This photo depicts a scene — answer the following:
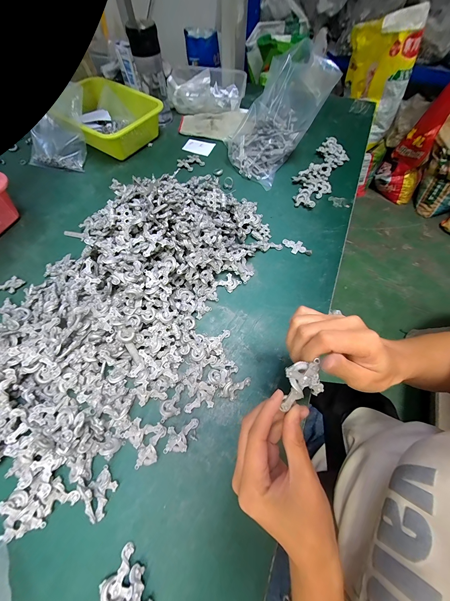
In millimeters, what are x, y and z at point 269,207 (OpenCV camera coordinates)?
(95, -198, 486)

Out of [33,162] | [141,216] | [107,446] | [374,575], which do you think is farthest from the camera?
[33,162]

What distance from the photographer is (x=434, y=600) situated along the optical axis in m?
0.152

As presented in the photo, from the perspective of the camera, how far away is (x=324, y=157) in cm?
57.0

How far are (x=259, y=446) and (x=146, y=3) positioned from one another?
9.461 ft

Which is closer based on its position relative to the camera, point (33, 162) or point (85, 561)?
point (85, 561)

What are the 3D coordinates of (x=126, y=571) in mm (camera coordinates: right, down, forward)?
(-104, 284, 240)

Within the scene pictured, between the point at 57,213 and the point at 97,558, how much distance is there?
22.52 inches

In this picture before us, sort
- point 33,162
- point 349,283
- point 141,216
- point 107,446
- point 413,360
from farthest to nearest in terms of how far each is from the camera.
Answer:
point 349,283
point 33,162
point 141,216
point 107,446
point 413,360

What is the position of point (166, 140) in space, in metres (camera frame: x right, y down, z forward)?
(-0.160, -0.437, 0.623)

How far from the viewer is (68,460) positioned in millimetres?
283

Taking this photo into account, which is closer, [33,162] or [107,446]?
[107,446]

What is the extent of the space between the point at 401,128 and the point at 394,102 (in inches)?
7.21

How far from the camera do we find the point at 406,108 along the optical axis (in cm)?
150.7

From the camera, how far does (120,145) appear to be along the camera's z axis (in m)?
0.549

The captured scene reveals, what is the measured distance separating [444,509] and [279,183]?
1.832 feet

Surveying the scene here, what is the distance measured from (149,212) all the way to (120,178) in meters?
0.255

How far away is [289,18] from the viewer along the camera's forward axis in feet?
4.905

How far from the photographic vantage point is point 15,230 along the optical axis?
47.0cm

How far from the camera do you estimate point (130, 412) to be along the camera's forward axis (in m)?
0.312

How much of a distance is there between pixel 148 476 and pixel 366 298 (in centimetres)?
129.1

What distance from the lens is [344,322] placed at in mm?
198

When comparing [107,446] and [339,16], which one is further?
[339,16]
